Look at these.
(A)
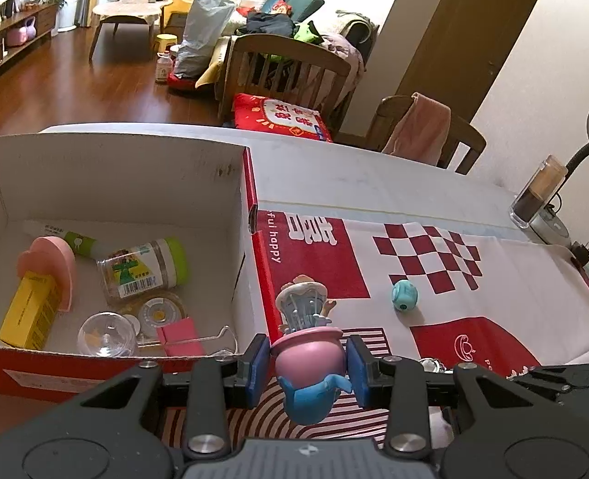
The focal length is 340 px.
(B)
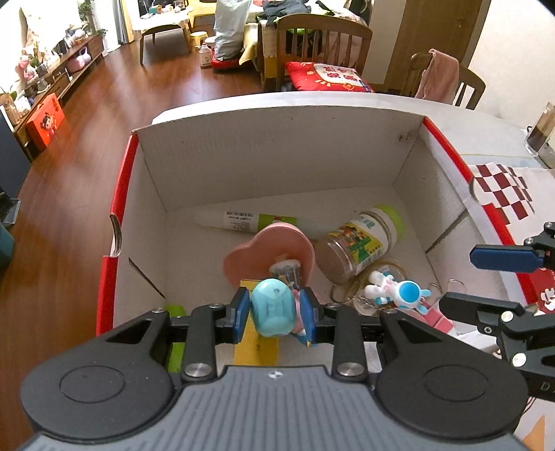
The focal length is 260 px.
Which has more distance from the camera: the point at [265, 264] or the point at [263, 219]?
the point at [263, 219]
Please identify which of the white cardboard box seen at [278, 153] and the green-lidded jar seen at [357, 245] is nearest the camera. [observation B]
the green-lidded jar
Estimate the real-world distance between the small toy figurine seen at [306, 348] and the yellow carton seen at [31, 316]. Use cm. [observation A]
22.7 cm
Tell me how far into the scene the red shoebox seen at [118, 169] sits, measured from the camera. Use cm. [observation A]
30.3 cm
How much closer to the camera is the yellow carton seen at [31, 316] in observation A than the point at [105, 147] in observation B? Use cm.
124.7 cm
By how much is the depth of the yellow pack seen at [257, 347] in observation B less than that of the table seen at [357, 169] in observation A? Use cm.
41.3 cm
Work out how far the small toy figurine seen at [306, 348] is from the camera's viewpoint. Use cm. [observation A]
14.0 cm
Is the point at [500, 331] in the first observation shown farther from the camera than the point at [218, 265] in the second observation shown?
yep
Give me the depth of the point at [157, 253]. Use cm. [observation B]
21.2 cm
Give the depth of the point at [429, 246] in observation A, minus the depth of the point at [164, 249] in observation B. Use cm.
23.2 cm
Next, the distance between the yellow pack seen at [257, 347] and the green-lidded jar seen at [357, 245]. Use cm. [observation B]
11.2 cm
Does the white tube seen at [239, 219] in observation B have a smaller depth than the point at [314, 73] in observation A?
yep
